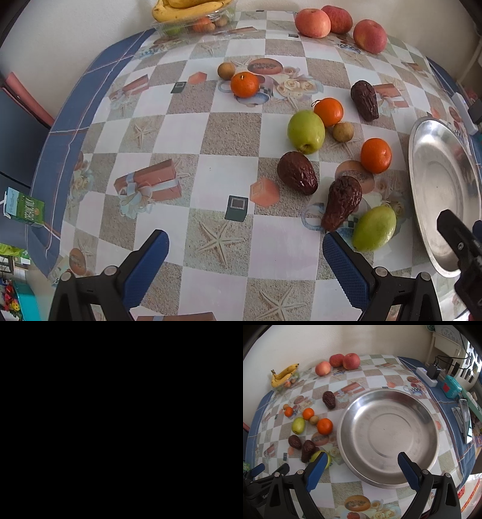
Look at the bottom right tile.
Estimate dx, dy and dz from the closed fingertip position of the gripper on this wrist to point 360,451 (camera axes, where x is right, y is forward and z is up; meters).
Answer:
(-0.005, 0.067, -0.016)

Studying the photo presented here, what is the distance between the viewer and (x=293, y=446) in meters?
0.187

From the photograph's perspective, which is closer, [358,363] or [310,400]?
[310,400]

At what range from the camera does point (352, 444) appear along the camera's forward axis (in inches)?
7.88

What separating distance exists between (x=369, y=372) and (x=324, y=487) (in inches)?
15.81

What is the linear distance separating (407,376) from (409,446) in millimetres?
280

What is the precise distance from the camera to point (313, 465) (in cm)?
7.9

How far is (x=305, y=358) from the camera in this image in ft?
1.122

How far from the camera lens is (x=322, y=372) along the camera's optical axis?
31.8cm

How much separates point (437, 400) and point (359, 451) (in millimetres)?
327

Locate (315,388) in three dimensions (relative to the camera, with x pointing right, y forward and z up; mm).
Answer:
(-183, 300, 153)

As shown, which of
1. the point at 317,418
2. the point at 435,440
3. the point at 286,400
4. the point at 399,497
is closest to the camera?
the point at 399,497

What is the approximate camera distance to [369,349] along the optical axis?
0.384 meters

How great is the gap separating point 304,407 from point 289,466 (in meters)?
0.201

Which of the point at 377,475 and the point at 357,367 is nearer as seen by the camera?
the point at 377,475

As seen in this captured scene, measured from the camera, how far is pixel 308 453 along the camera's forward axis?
17.9cm

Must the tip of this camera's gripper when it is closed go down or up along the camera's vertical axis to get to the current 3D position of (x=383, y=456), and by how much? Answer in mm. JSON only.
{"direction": "down", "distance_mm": 27}

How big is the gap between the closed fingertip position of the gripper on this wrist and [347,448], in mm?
61

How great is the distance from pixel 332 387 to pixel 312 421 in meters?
0.147

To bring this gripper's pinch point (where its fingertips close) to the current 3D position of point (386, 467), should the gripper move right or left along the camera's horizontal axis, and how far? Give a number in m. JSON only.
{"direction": "right", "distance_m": 0.052}

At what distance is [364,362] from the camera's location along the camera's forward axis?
0.375 meters

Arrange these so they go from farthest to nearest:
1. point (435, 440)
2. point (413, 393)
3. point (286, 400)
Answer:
1. point (286, 400)
2. point (413, 393)
3. point (435, 440)

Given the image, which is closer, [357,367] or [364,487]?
[364,487]

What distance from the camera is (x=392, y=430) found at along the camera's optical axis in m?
0.215

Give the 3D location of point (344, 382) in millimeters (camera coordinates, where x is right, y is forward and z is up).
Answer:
(-62, 294, 161)

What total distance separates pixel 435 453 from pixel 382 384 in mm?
255

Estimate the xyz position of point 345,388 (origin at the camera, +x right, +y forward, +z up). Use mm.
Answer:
(-55, 280, 128)
